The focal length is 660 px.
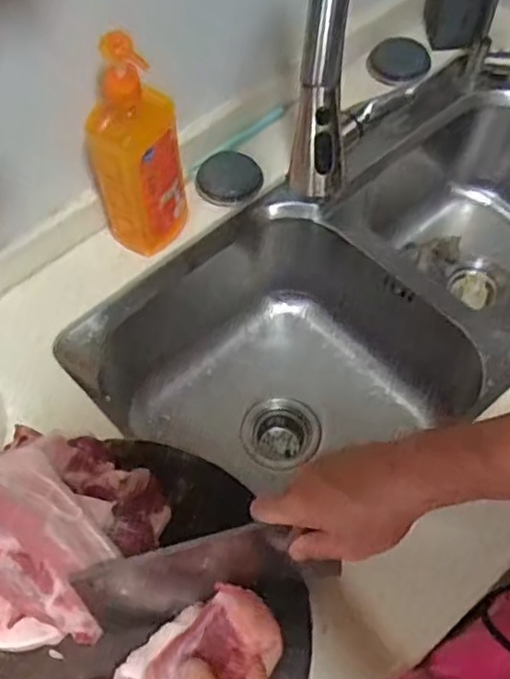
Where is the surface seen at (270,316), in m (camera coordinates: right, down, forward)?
(0.022, -0.033, 1.019)

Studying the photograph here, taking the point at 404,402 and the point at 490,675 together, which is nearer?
the point at 490,675

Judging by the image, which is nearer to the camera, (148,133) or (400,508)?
(400,508)

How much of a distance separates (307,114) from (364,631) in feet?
1.48

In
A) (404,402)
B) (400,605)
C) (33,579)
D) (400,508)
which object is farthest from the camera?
(404,402)

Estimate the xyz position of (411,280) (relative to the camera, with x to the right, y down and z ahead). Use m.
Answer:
(0.192, -0.071, 0.837)

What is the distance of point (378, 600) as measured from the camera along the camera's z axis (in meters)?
0.61

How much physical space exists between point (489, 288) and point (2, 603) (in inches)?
33.29

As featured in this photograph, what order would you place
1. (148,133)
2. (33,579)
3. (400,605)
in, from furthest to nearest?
(148,133)
(400,605)
(33,579)

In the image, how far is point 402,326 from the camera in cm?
88.5

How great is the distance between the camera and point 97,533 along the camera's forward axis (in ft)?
1.70

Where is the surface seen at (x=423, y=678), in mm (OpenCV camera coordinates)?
(156, 313, 588)

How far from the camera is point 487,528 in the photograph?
0.61m

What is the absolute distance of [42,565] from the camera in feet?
1.64

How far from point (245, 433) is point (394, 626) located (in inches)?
16.30

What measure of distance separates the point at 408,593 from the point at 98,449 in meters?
0.32

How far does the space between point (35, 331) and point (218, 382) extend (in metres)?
0.34

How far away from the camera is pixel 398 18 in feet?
3.21

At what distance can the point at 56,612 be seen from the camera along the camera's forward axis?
49.5 centimetres

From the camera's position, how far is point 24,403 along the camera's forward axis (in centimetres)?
70.0

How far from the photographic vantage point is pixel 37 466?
540 millimetres

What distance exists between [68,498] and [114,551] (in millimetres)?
58

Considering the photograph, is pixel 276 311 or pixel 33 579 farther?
pixel 276 311
